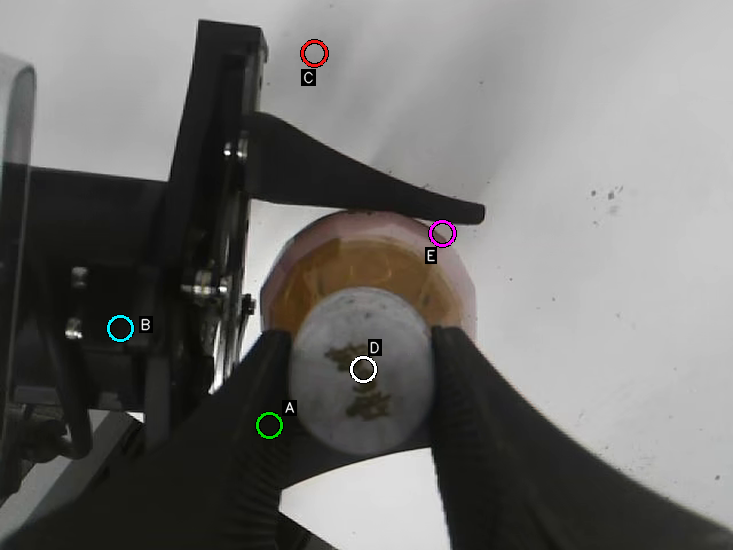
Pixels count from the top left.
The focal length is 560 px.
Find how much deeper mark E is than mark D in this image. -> ~20.9 centimetres
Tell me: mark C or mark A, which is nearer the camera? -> Mark A
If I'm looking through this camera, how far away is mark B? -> ~13.0 centimetres
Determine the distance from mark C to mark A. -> ~25.5 centimetres
